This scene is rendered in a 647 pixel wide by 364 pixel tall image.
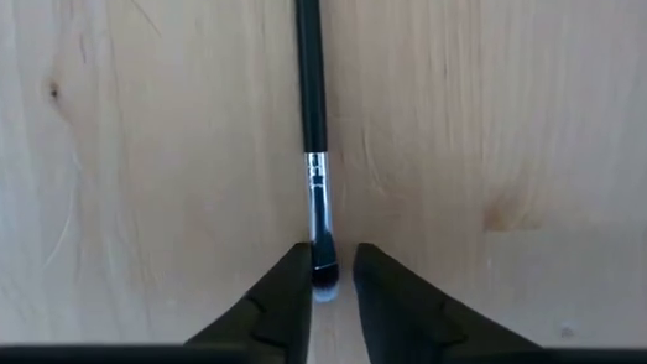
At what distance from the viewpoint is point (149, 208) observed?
90 millimetres

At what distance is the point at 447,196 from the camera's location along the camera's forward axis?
9.1 cm

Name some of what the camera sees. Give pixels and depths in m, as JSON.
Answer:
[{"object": "paintbrush", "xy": [311, 87], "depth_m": 0.085}]

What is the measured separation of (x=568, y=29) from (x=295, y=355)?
0.083 metres

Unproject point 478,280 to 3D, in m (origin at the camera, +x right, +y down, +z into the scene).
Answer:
(0.036, 0.023, 0.094)

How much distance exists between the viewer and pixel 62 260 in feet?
0.301

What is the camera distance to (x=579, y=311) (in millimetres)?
96

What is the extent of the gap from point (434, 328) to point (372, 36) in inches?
2.26

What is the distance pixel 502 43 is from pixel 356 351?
2.95 inches

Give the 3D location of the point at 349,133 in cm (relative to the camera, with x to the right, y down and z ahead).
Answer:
(0.5, -1.0, 8.8)

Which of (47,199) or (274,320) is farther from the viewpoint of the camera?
(47,199)

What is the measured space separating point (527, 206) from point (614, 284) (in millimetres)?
28

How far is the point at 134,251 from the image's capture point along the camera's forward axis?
0.300ft

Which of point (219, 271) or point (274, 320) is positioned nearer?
point (274, 320)

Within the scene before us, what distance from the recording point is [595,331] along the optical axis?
9.7cm

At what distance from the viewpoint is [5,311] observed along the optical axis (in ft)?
0.308

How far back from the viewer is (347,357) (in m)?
0.096

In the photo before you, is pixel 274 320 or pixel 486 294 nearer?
pixel 274 320
